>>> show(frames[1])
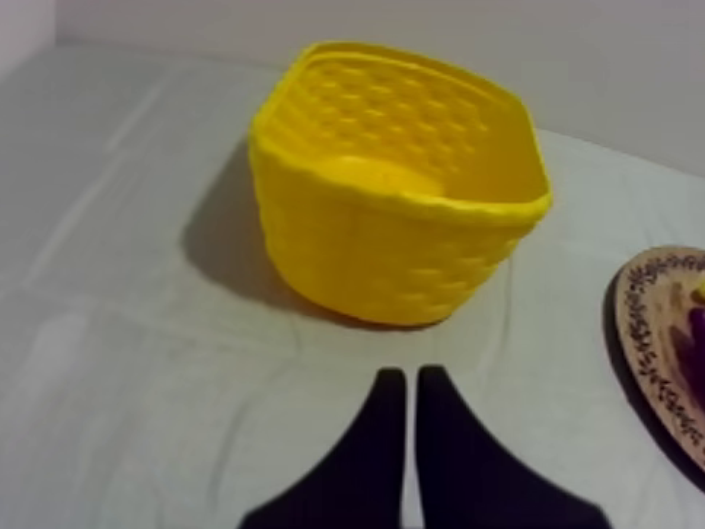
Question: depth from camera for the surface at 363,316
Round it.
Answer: 0.37 metres.

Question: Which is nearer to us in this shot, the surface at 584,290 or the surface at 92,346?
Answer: The surface at 92,346.

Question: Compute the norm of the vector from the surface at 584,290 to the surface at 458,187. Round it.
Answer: 0.15 metres.

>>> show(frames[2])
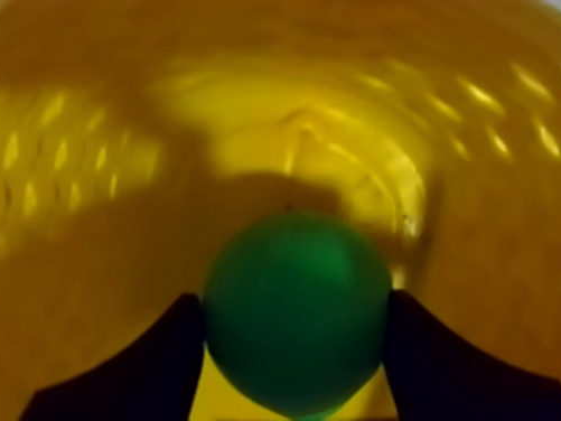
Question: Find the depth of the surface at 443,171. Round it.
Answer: 0.16 metres.

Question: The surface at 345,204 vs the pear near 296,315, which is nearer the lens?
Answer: The pear near 296,315.

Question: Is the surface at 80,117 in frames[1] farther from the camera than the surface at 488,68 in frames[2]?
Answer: Yes.

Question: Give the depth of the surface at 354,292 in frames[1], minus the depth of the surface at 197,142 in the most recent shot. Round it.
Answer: 0.18 metres.

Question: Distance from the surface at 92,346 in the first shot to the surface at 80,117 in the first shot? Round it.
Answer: 0.30 metres.

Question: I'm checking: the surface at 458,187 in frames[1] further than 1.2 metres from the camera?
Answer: No.

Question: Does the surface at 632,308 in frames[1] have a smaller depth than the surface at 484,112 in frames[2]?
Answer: No.

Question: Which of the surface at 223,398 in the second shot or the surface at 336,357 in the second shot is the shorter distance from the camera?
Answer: The surface at 336,357 in the second shot.

